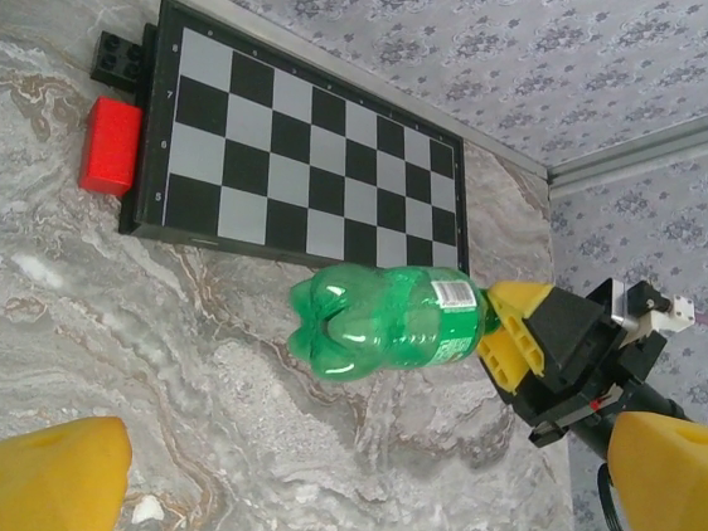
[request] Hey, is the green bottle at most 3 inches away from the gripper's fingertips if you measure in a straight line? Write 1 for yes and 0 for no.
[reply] 0
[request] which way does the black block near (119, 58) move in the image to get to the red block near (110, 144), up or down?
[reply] down
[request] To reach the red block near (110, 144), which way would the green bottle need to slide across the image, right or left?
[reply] left
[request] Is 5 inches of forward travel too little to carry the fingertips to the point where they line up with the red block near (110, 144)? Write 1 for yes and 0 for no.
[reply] 1
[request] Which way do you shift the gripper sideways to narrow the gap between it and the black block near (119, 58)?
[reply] left
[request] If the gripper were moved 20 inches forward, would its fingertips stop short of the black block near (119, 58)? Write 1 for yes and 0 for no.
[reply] 0
